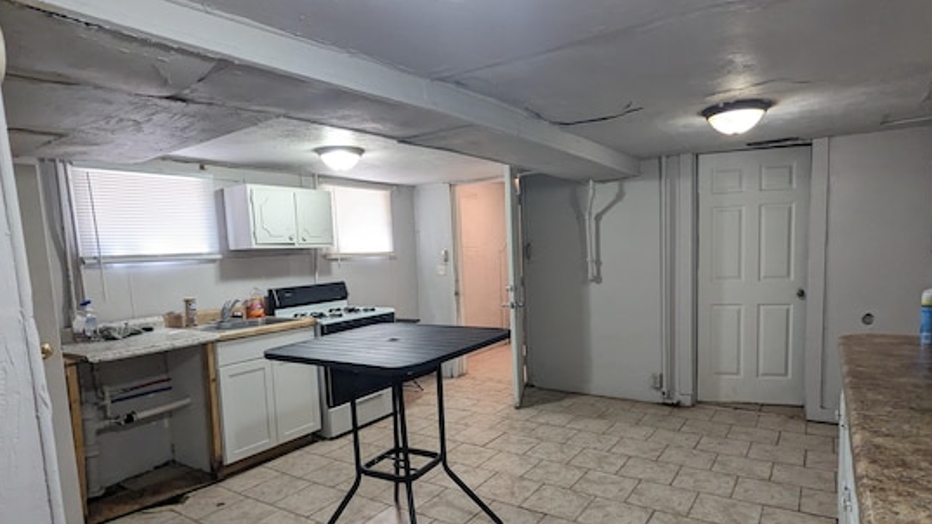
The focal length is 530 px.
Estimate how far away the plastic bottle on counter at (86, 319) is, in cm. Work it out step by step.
Opposite edges: (85, 299), (85, 339)
Real size ≈ 22.9 cm
Size in pixels = 339 - 299 = 40 px
Depth = focal length · real size / size in pixels = 530 · 22.9 / 40 = 303.4 cm
